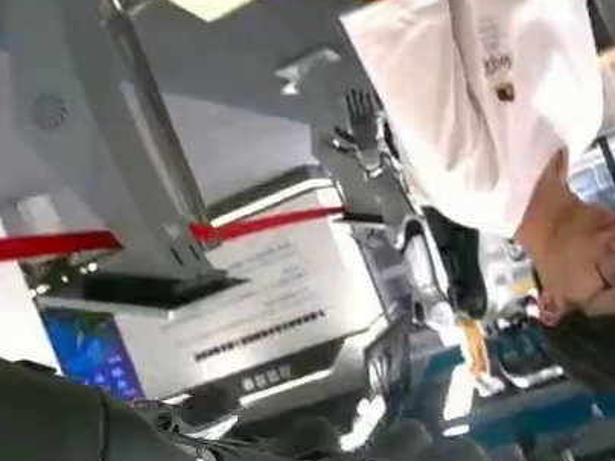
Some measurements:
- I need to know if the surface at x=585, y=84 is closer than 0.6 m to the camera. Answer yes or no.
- no
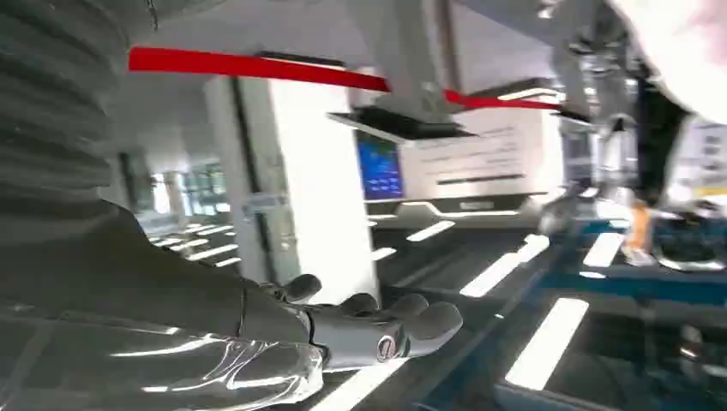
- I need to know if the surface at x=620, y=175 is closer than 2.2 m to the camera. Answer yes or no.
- yes
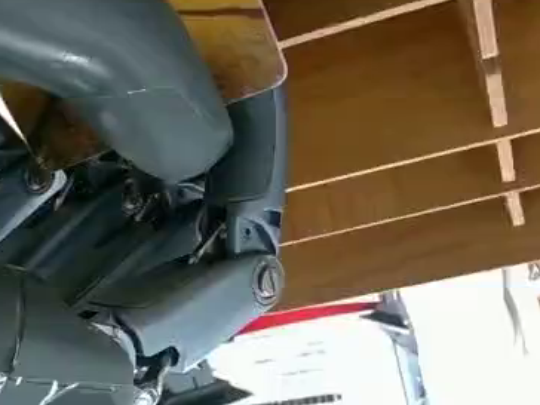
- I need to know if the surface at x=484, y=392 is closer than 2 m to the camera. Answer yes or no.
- yes
